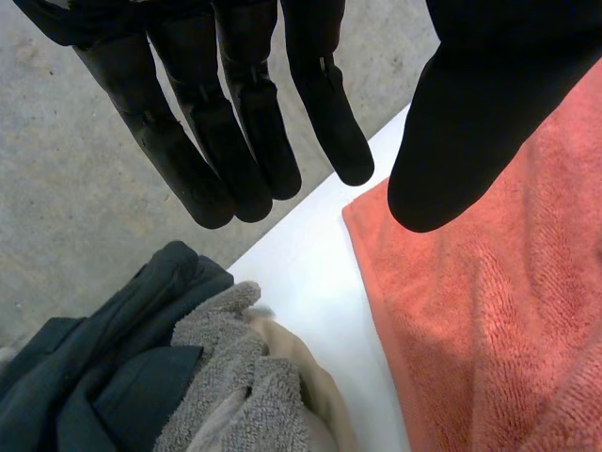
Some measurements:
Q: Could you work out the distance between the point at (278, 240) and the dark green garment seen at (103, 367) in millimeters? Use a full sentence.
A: From the point at (278, 240) to the dark green garment seen at (103, 367) it is 316 millimetres.
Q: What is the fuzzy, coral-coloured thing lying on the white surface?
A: It looks like a terry cloth towel.
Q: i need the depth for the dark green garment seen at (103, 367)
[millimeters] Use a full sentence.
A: Measured from the camera, the dark green garment seen at (103, 367) is 234 millimetres away.
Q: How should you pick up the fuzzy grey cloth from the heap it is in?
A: Pinch a raised fold of the grey cloth alone and lift it slowly, so the dark and beige fabrics beside it don't come along.
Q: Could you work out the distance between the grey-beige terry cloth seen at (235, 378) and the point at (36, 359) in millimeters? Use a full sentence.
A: In the real scene, the grey-beige terry cloth seen at (235, 378) and the point at (36, 359) are separated by 254 millimetres, point to point.
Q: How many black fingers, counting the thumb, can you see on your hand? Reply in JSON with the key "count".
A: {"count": 5}
